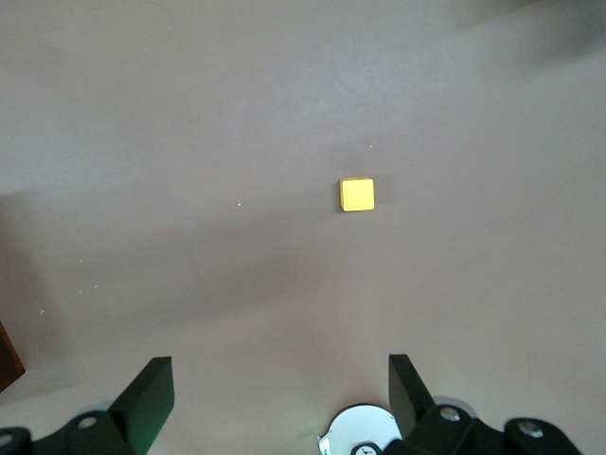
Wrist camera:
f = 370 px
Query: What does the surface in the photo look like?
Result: It is a plain, smooth grey surface with a few tiny pale specks on it.
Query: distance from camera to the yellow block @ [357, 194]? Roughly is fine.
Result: roughly 591 millimeters
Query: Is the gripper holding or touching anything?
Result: The gripper doesn't appear to be holding anything.
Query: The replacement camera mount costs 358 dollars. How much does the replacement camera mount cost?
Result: 358 dollars
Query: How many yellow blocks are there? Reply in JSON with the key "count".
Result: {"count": 1}
